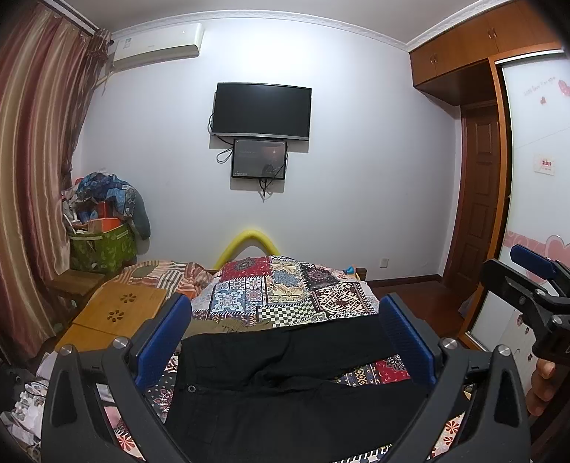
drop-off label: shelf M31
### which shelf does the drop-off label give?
The label gives shelf M31.

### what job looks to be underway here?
Laying out or folding clothes

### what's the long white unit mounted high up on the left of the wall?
It's an air conditioner.

### Range to the black pants near 284,391? Report lengths in cm. Leave out the unit.
39.0

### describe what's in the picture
A bedroom seen past gripper fingers, with dark clothing spread on a patchwork-covered bed, screens on a pale wall, a curtain on the left and a wardrobe on the right.

